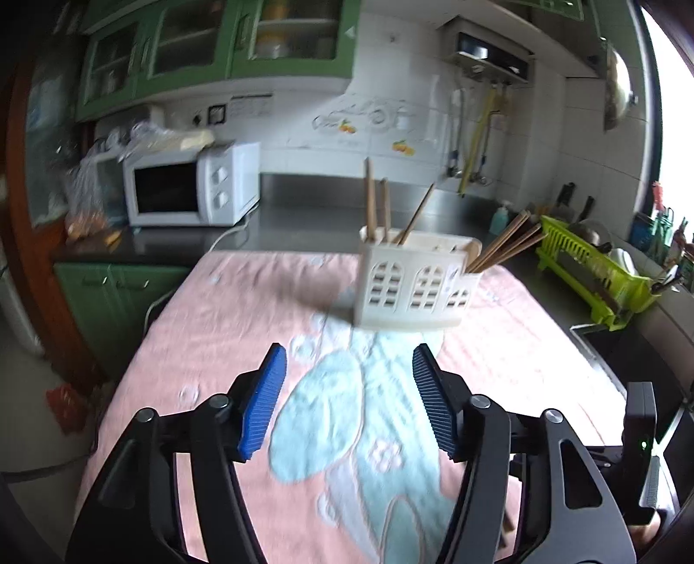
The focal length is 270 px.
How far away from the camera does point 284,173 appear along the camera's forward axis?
3.365 feet

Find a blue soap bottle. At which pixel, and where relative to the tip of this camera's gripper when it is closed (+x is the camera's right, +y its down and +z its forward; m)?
(498, 220), offset (0.652, -0.299, 0.896)

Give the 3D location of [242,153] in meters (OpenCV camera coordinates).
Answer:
(-0.329, -0.388, 0.707)

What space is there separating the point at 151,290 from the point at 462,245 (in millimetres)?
809

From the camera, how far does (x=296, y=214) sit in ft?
3.063

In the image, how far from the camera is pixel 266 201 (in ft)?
3.490

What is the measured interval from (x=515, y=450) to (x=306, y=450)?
234 millimetres

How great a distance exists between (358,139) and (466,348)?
0.925 m

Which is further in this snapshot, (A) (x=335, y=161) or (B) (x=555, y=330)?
(A) (x=335, y=161)

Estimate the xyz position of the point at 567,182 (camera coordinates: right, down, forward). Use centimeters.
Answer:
(100.3, -45.1, 86.2)

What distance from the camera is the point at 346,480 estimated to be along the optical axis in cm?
21.1

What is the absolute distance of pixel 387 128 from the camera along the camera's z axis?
0.975 m

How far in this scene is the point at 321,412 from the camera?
279 mm

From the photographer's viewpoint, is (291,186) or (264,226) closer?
(264,226)

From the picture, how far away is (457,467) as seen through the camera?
22.3 centimetres

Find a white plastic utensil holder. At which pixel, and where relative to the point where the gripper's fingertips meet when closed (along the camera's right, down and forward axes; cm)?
(411, 283), offset (8.8, -3.0, 24.4)

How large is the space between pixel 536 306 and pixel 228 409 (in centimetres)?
66.8

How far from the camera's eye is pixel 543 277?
0.728 meters

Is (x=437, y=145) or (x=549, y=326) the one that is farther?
(x=437, y=145)

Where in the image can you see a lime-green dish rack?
[599,277]

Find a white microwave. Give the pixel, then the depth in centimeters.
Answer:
(191,186), 67.5 centimeters
